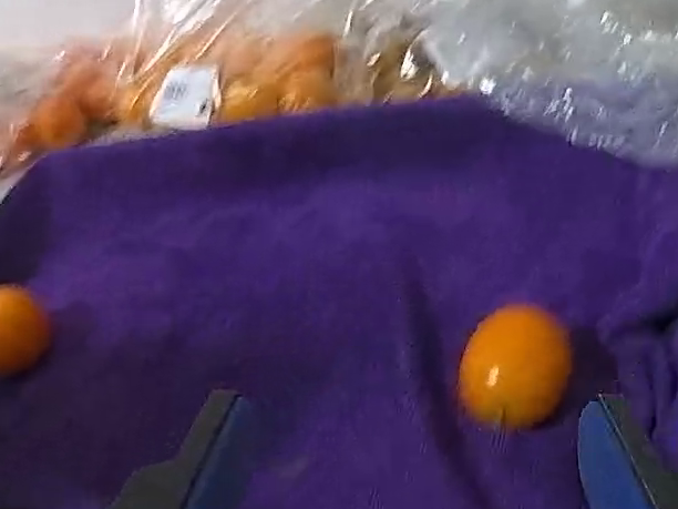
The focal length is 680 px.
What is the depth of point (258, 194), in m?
0.32
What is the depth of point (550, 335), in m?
0.19
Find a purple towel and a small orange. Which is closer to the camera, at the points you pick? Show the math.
Purple towel: pixel (318, 264), depth: about 27.7 cm
Small orange: pixel (514, 369), depth: about 18.6 cm
Compare the depths: 18.6 < 27.7
Closer: small orange
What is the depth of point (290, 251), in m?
0.29
